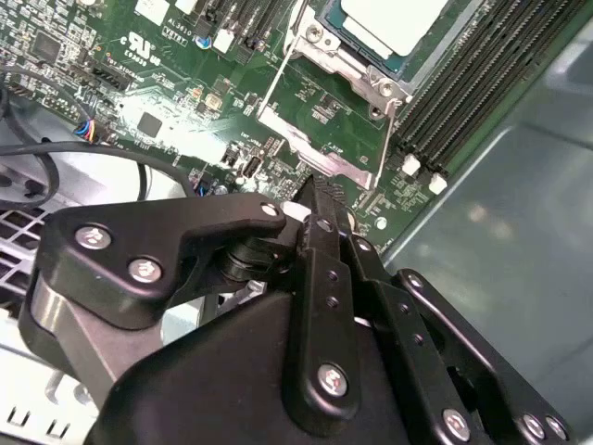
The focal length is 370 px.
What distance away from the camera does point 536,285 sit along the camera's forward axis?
0.475 feet

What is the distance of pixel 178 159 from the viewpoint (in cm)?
21.2

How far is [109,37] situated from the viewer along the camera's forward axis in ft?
0.596

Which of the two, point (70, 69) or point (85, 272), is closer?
point (85, 272)

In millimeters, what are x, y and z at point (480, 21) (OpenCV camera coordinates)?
(95, -101, 186)

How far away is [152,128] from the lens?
0.665 ft

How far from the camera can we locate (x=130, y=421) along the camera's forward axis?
0.051 metres

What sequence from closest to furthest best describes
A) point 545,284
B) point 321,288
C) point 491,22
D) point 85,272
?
point 85,272 → point 321,288 → point 545,284 → point 491,22

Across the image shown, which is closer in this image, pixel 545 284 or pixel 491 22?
pixel 545 284

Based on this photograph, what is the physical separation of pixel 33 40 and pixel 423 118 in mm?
207

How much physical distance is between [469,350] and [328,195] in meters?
0.081

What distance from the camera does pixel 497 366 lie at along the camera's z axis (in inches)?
3.86

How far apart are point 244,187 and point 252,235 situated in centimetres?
11.6

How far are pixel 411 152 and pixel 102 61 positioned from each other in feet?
0.561

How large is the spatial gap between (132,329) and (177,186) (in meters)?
0.172

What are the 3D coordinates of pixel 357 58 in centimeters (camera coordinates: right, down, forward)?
(3.2, -8.3, 18.8)

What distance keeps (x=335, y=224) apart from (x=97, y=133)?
0.150 meters

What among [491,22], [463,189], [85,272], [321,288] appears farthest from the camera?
[463,189]

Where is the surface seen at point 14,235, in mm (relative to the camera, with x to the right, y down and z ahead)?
(-153, 9, 198)

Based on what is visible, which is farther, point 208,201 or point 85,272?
point 208,201

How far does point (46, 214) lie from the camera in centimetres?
22.4

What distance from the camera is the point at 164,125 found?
203 mm

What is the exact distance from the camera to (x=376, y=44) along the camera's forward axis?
18.2 cm
